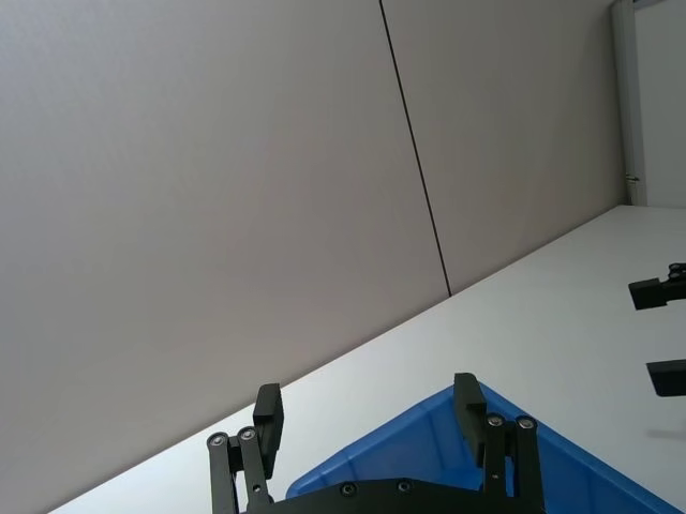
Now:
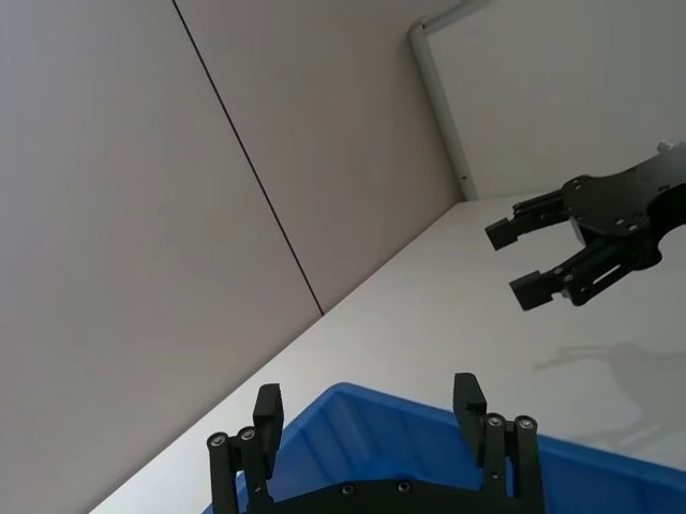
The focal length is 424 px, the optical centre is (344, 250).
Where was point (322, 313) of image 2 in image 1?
[449, 294]
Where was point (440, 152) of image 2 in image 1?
[613, 146]
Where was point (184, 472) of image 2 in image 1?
[309, 407]
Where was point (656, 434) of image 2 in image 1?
out of view
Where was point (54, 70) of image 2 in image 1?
[261, 36]
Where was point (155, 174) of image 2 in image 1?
[327, 139]
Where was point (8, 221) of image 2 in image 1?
[209, 167]
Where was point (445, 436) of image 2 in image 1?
[571, 464]
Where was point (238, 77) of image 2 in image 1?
[417, 49]
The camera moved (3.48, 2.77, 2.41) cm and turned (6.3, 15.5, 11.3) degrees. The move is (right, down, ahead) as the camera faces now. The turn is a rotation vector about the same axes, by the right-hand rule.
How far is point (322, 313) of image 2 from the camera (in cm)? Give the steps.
In image 1: (449, 294)
Lens distortion: small
With the camera's turn undone = (449, 294) rotated by (-6.3, -15.5, -11.3) degrees = (345, 330)
Parallax in x = 345 − 322 = 23 px
Pixels from centre = 345 − 344 = 1 px
Depth = (focal length × move right − pixels from centre × move ahead) / parallax = (424 × 3.48 − 1 × 2.41) / 23 = (1475.52 − 2.41) / 23 = 1473.11 / 23 = 64.0 cm
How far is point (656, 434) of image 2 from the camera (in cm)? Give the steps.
In image 1: out of view, so can't triangulate
Estimated depth ≈ 27.2 cm
